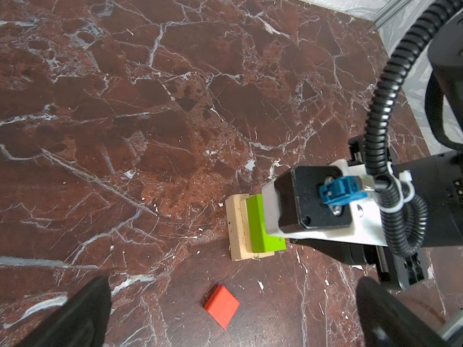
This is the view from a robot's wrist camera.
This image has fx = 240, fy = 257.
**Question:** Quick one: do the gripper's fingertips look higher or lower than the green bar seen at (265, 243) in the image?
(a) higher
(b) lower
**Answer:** b

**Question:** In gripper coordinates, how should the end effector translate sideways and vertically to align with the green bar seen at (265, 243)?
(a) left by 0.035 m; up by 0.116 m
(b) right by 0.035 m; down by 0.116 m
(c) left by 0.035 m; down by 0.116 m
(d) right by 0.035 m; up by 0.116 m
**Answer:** b

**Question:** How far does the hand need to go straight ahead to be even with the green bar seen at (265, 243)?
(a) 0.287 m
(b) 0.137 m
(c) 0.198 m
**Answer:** b

